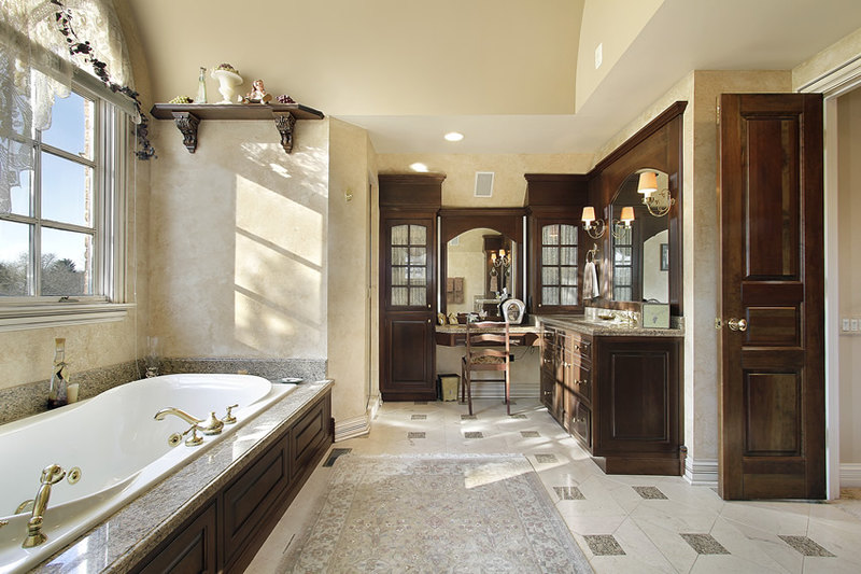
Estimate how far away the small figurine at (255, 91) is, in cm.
296.3
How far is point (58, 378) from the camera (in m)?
2.156
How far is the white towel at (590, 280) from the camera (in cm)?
409.0
